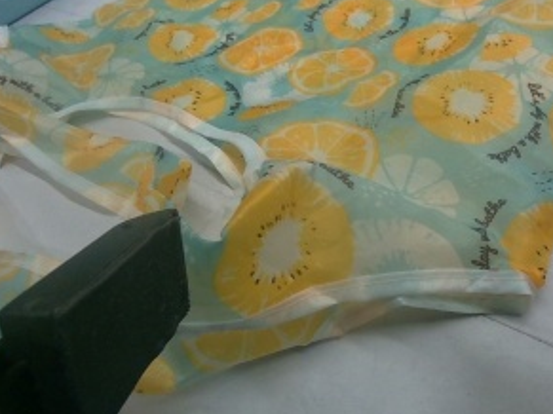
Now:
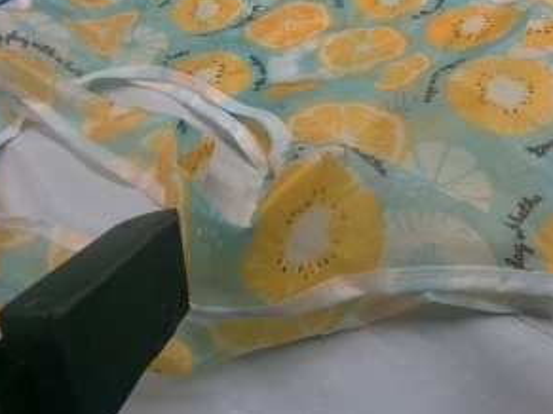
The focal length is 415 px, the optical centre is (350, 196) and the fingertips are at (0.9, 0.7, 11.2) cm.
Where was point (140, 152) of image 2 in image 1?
[119, 181]
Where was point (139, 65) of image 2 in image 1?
[117, 96]
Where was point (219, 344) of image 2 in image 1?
[200, 361]
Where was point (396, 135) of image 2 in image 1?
[366, 150]
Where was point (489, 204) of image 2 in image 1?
[456, 210]
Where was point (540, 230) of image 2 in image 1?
[505, 232]
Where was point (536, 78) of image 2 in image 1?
[495, 89]
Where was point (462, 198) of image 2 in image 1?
[430, 206]
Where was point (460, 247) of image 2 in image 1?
[428, 252]
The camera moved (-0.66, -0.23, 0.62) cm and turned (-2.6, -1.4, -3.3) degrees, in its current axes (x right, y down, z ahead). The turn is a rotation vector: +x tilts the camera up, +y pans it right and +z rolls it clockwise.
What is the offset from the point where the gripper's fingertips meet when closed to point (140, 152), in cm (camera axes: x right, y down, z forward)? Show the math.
Match in image 1: (119, 181)
Lens distortion: small
Without the rotation = (119, 181) rotated by (2.6, 1.4, 3.3) degrees = (133, 150)
Disparity in x = 133 − 140 = -7 px, too small to triangulate
Estimated depth ≈ 19.3 cm
Right of the camera = (x − centre x) × depth / focal length = (140 − 350) × 19.3 / 415 = -9.8 cm
Down from the camera = (y − centre y) × depth / focal length = (152 − 196) × 19.3 / 415 = -2.0 cm
From the fingertips = (right, down, depth) − fingertips = (-9.8, -2.0, 19.3) − (0.9, 0.7, 11.2) = (-10.7, -2.7, 8.1) cm
Between the fingers? no
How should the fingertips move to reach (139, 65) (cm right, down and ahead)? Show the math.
Match in image 1: (117, 96)
Lens distortion: small
Without the rotation = (117, 96) rotated by (2.6, 1.4, 3.3) degrees = (134, 64)
Disparity in x = 134 − 139 = -5 px, too small to triangulate
Estimated depth ≈ 24.0 cm
Right of the camera ≈ -12.3 cm
Down from the camera ≈ -7.7 cm
From the fingertips = (right, down, depth) − fingertips = (-12.3, -7.7, 24.0) − (0.9, 0.7, 11.2) = (-13.2, -8.4, 12.8) cm
Between the fingers? no
